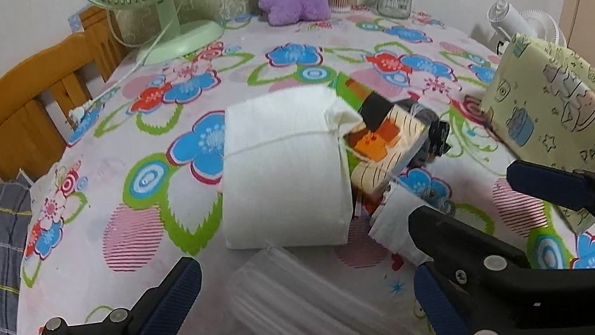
Q: how wide would u say the white cloth at x=285, y=180 is
Measure in centimeters.
A: about 6.9 cm
